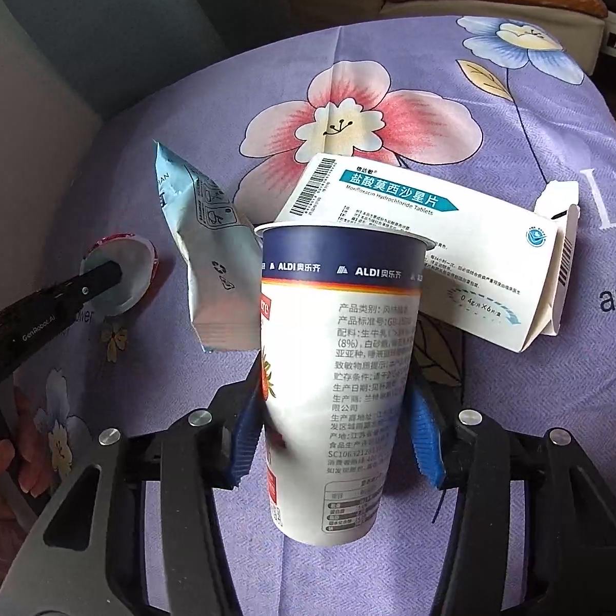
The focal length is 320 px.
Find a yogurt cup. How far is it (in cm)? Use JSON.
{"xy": [341, 360], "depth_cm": 7.7}
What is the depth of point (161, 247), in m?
0.206
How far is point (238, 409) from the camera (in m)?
0.079
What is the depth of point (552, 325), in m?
0.100
